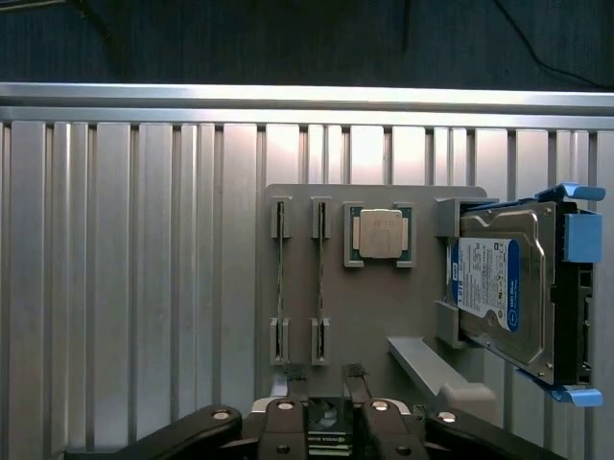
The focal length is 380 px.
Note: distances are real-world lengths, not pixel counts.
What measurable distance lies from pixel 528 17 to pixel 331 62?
2.250 ft

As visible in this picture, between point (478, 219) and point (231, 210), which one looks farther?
point (231, 210)

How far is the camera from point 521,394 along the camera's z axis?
1.186ft

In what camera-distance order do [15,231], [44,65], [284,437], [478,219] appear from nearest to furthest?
[284,437], [478,219], [15,231], [44,65]

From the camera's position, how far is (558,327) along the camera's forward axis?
0.203m

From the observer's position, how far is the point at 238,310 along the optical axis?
1.163 feet

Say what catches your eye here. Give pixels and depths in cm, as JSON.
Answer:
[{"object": "hard drive", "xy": [505, 287], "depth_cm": 24.7}, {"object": "silver processor", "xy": [378, 235], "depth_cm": 33.6}]

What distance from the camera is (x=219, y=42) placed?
1193 millimetres

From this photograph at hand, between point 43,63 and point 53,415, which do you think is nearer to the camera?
point 53,415

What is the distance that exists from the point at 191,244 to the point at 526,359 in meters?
0.281

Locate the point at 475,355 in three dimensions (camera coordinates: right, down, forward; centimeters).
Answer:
(15.9, 11.3, 35.3)

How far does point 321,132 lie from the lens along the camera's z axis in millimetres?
359

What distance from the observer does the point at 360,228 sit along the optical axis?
33.6cm

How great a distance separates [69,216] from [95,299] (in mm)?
82

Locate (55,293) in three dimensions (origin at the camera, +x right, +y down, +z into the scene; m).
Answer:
(-0.236, 0.056, 0.352)

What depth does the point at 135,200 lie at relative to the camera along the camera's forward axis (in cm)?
35.6

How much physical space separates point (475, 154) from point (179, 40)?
1.136 m

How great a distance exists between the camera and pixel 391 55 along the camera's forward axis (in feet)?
4.000
